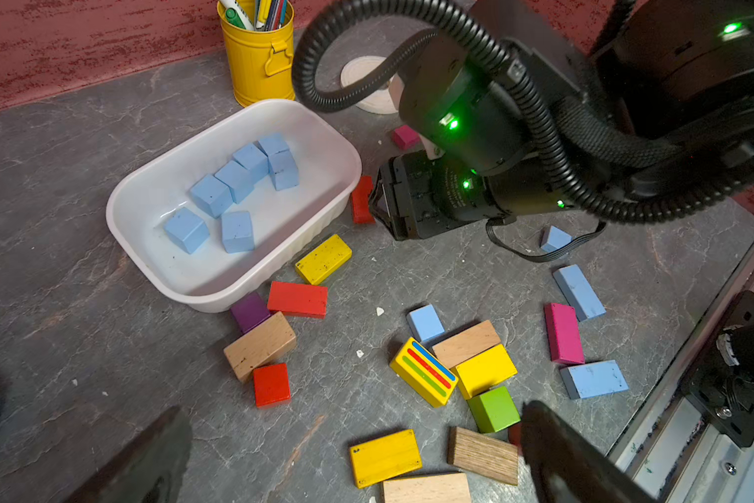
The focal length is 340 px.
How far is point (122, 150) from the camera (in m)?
0.426
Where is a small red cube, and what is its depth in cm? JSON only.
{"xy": [271, 382], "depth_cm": 29.5}
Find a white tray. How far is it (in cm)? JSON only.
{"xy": [208, 278], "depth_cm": 35.9}
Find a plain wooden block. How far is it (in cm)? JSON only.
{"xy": [437, 494], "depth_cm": 28.3}
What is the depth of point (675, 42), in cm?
14.5
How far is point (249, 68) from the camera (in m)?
0.433
